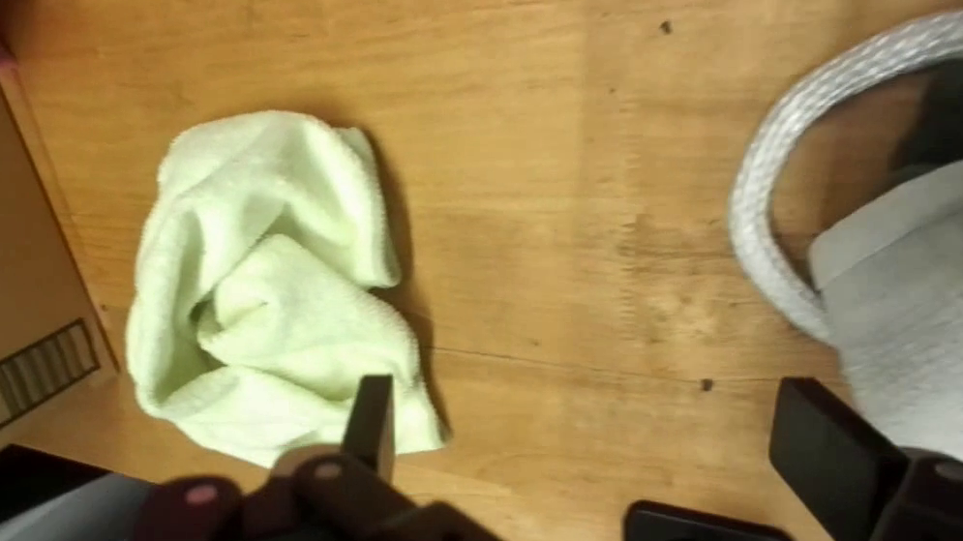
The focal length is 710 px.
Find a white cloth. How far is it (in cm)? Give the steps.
Location: (261, 329)
Edge pixels: (127, 333), (397, 267)
Apparent size = √((397 − 127)² + (333 − 267)²) = 278 px
True size ≈ 12.1 cm
Depth = focal length × true size ÷ apparent size = 710 × 12.1 ÷ 278 = 30.9 cm
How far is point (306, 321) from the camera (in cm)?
31.0
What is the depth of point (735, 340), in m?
0.286
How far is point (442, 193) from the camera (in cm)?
31.8
